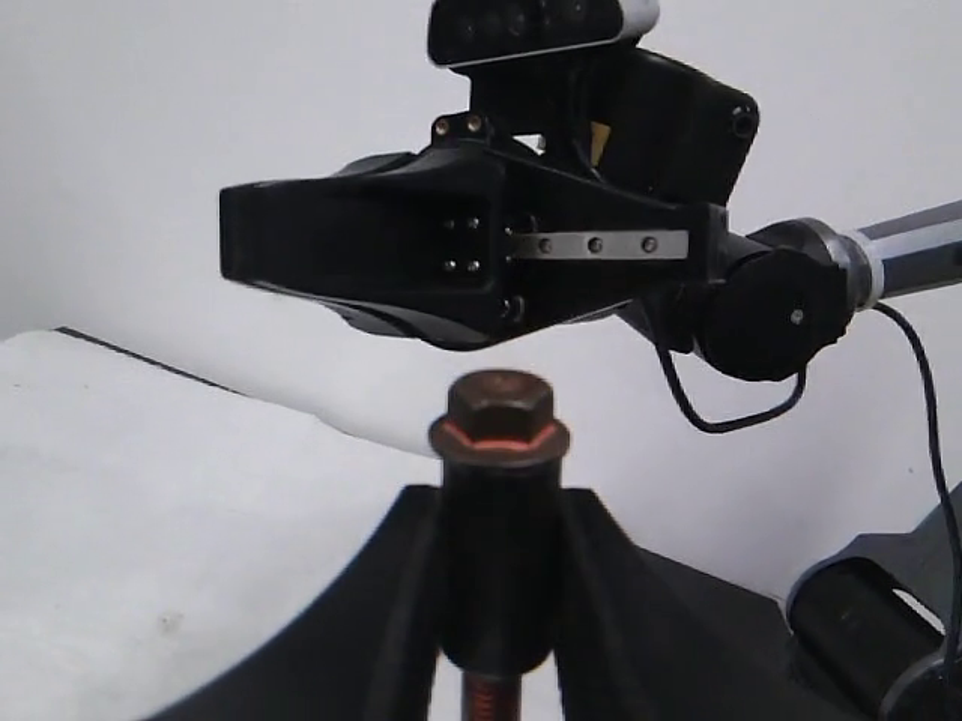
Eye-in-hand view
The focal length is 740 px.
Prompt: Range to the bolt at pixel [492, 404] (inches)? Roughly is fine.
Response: 4

